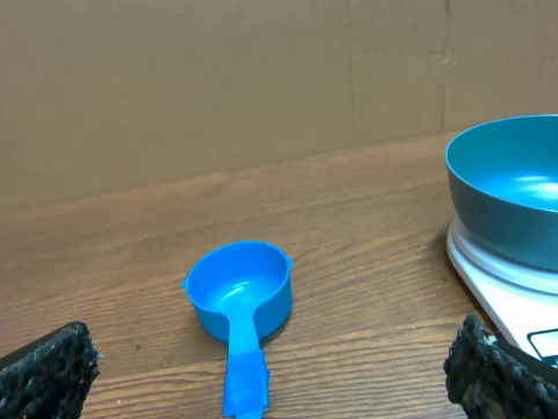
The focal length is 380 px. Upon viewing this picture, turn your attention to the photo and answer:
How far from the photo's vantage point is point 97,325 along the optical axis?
35.5 centimetres

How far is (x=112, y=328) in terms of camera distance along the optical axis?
34.7cm

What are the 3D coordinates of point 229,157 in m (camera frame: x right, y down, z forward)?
(-0.081, -0.085, 0.620)

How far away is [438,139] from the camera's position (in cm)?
59.7

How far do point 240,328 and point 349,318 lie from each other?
10.0 cm

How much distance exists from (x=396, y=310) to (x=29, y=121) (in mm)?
580

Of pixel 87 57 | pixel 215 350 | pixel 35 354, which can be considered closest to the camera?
pixel 35 354

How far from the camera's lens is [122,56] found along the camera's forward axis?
0.534 meters

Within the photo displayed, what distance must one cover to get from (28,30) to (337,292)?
1.753 ft

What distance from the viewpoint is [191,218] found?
1.658 feet

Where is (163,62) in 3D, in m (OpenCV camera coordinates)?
(-0.167, -0.212, 0.543)

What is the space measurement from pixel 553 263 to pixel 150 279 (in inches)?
14.12

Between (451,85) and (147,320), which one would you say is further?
(451,85)

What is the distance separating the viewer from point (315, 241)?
41.5cm

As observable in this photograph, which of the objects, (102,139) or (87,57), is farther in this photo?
(102,139)

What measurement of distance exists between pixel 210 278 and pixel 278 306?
3.04 inches

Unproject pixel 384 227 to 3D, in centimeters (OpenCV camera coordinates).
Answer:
(11.6, 2.0, 41.6)

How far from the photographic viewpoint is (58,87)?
54.8cm

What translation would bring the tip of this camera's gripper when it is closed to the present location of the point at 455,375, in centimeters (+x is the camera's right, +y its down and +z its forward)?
(4.7, 0.9, 0.3)

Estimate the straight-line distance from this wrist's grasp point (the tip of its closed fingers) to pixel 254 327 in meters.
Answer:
0.175

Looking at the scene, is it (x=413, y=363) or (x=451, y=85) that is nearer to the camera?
(x=413, y=363)

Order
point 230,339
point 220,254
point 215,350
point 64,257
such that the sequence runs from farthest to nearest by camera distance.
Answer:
point 64,257, point 220,254, point 215,350, point 230,339

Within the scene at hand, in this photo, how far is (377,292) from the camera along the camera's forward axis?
33.4 cm

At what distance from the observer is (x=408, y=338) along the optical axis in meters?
0.288

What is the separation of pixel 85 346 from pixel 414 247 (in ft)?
1.113

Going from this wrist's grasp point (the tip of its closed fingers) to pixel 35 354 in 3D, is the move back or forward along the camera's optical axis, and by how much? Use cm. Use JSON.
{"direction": "back", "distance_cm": 2.1}

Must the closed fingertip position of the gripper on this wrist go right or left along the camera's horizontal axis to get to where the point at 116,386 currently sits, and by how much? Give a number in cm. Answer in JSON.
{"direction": "left", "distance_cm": 12.5}
